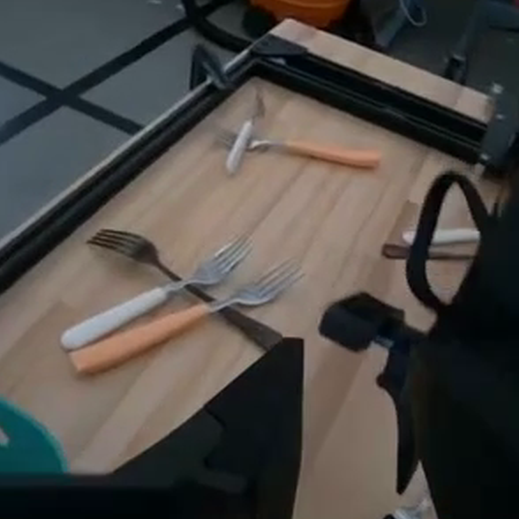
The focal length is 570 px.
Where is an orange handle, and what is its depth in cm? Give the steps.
Pixel: (96, 357)
Edge pixels: (75, 366), (207, 314)
Apparent size = √((207 - 75)² + (366 - 314)²) = 142 px
Actual size ≈ 10.5 cm
Distance from the camera = focal length × actual size / apparent size = 570 × 10.5 / 142 = 42.1 cm
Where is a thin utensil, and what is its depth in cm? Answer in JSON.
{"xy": [124, 242], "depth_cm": 49.4}
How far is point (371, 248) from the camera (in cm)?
56.6
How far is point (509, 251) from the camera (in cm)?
21.1
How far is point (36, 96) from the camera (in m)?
2.035
